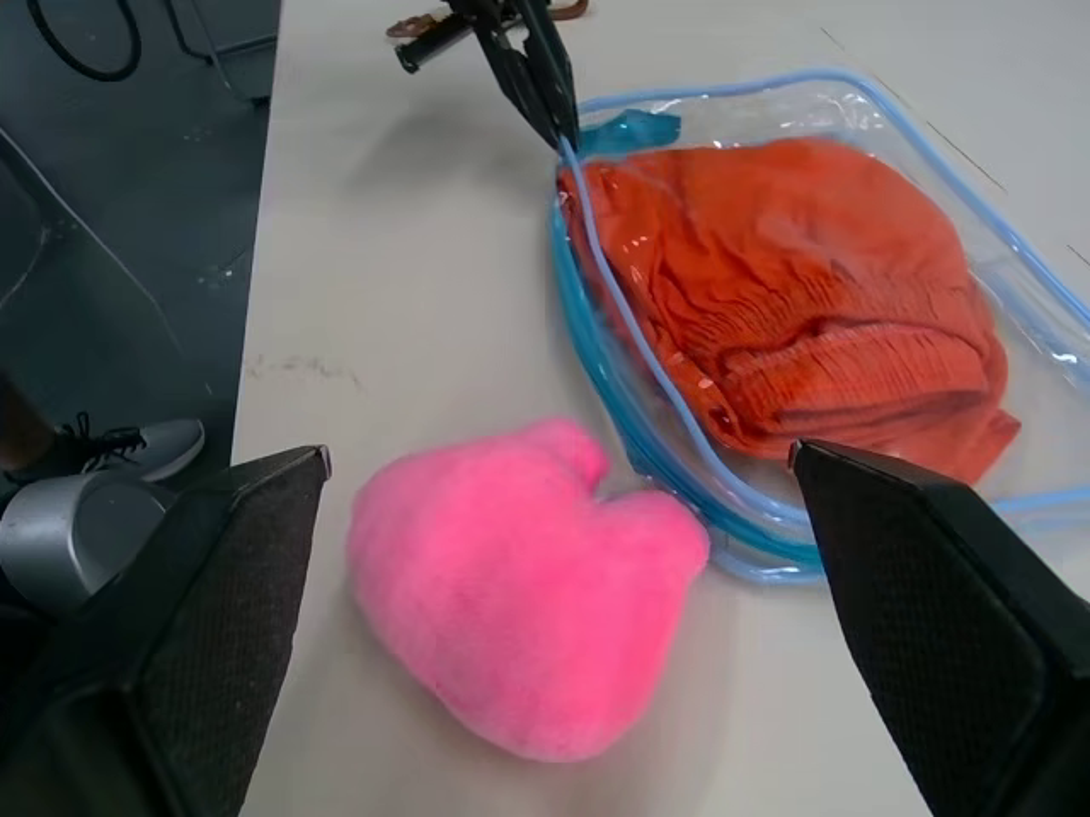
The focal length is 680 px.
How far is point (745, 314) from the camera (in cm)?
24.4
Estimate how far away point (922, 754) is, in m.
0.070
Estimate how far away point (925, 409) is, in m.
0.221
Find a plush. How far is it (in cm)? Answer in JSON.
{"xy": [528, 596], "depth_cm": 16.9}
